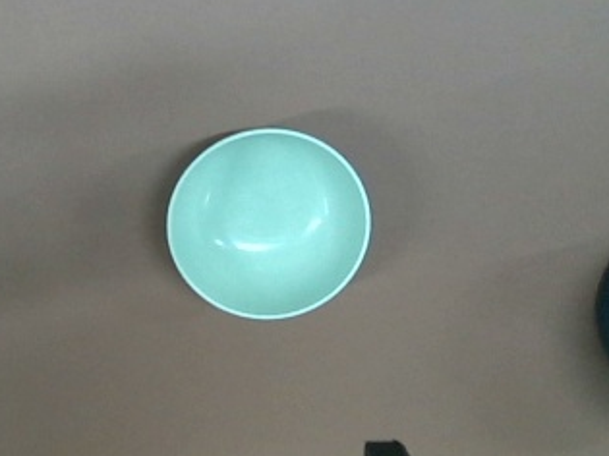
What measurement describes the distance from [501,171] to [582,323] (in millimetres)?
142

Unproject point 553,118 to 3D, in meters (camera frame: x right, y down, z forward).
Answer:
(0.173, -0.077, 0.549)

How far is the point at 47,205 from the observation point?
1.736ft

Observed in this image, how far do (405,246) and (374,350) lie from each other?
88 mm

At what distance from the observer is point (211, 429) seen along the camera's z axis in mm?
607

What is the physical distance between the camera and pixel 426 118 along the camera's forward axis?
1.769 feet

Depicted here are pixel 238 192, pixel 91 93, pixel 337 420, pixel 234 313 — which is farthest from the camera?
pixel 337 420

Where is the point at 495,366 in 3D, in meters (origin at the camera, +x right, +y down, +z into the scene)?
(0.146, 0.106, 0.612)

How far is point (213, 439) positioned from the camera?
61.0 centimetres

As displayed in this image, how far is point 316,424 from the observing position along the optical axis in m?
0.615

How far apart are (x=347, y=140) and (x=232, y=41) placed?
0.351 ft

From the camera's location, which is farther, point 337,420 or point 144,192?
point 337,420

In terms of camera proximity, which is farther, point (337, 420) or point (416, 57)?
point (337, 420)

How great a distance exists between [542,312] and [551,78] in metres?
0.178

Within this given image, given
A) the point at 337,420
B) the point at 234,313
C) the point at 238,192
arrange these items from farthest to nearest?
the point at 337,420
the point at 234,313
the point at 238,192

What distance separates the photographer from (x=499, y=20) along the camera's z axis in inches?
20.50

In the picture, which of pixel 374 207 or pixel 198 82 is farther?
pixel 374 207

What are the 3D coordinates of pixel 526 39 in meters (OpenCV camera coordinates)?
(0.150, -0.129, 0.527)

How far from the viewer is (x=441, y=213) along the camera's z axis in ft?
1.853

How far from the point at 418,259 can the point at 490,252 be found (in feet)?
0.172

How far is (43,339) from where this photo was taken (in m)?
0.564

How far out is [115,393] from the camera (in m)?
0.586

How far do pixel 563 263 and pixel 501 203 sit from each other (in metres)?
0.069
